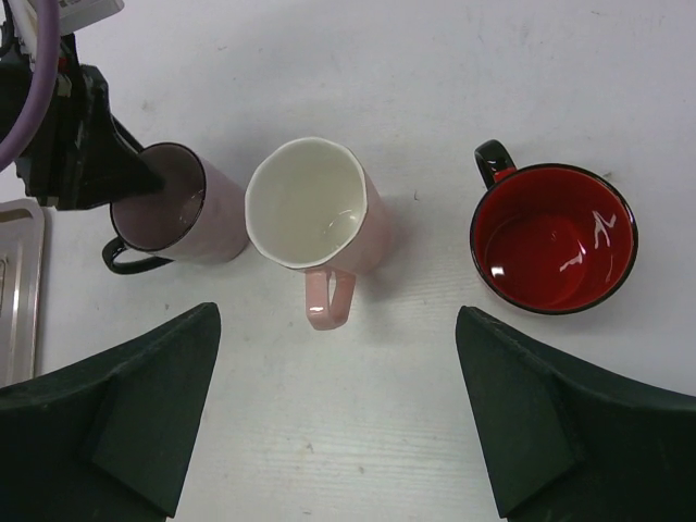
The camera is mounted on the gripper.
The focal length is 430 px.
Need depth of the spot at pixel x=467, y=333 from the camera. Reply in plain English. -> Maybe 13.6 centimetres.
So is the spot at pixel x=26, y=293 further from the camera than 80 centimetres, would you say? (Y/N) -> N.
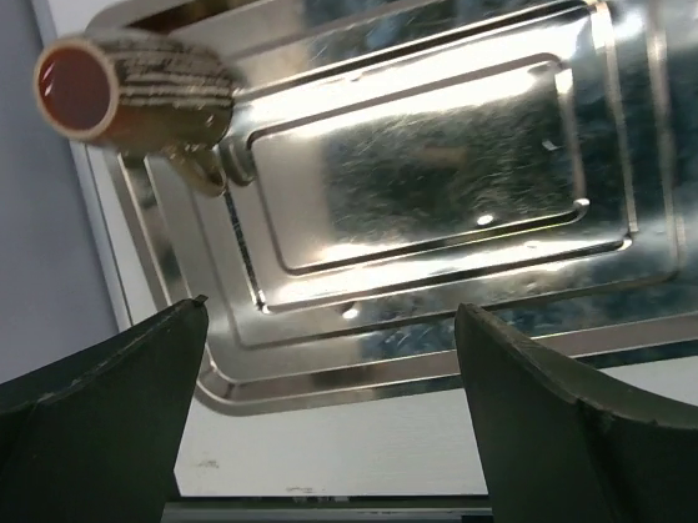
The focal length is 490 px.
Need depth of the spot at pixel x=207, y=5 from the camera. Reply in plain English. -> Maybe 26.7 centimetres.
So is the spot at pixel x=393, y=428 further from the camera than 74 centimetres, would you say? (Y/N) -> N.
